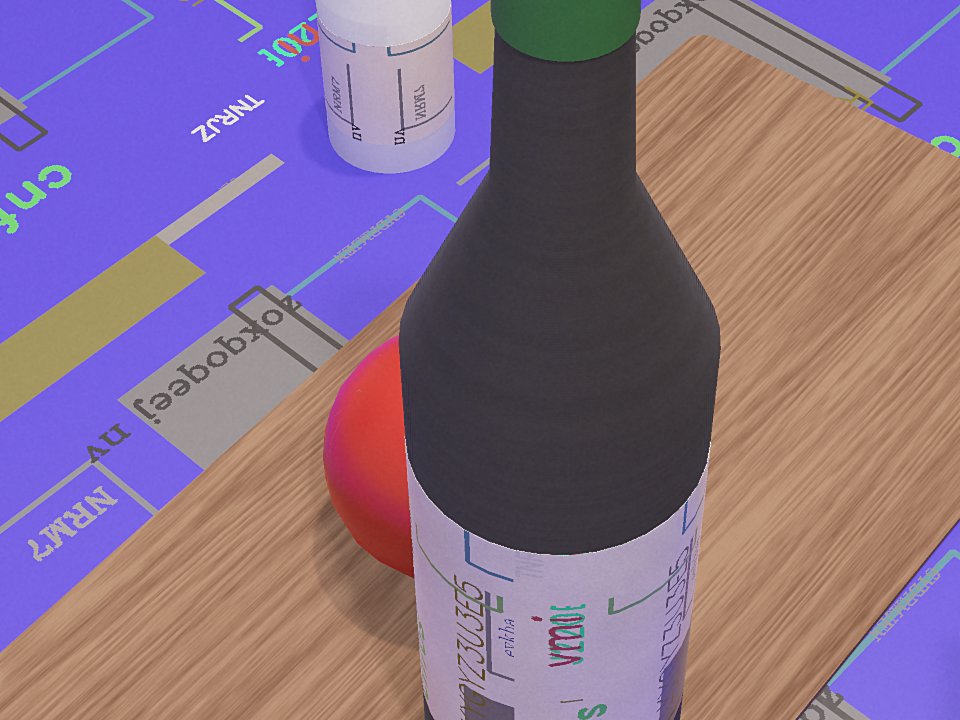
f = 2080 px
estimated depth of pixel <534, 663>: 0.53 m
depth reading for pixel <575, 685>: 0.54 m
spatial distance pixel <534, 663> to pixel <606, 581>: 0.04 m
pixel <563, 75> distance from pixel <335, 476>: 0.25 m
pixel <606, 581> depth estimate: 0.50 m
pixel <420, 186> distance from viewpoint: 0.79 m
camera-to-pixel <548, 389> distance: 0.46 m
